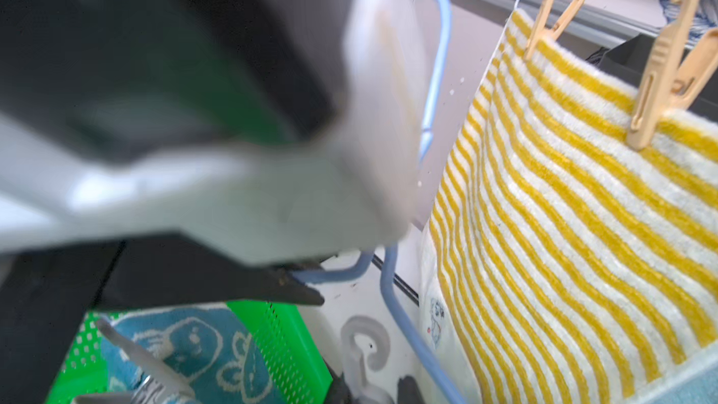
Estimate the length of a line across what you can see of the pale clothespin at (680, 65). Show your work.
True size ≈ 3.0 cm
Edge pixels: (649, 55), (710, 75)
Apparent size = sqrt((710 - 649)^2 + (75 - 55)^2) = 64 px
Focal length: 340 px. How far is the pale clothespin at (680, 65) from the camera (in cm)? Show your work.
Distance = focal length * true size / apparent size = 340 * 3.0 / 64 = 15.9 cm
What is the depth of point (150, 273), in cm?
7.9
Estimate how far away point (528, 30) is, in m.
0.32
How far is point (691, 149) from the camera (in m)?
0.16
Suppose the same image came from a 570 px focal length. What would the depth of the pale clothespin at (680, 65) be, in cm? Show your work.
Distance = focal length * true size / apparent size = 570 * 3.0 / 64 = 26.7 cm
